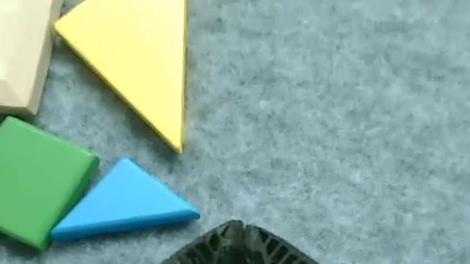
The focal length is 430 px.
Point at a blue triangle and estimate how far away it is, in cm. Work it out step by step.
Pixel: (117, 200)
Edge pixels: (116, 163), (126, 230)
Span in the image = √((126 − 116)² + (230 − 163)²) = 68 px
True span ≈ 2.3 cm
Depth = focal length × true span / span in the image = 430 × 2.3 / 68 = 14.5 cm
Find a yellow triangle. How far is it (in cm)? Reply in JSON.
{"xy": [142, 45], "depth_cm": 16.3}
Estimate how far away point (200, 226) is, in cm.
15.6
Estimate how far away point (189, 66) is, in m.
0.173
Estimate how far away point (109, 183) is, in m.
0.147
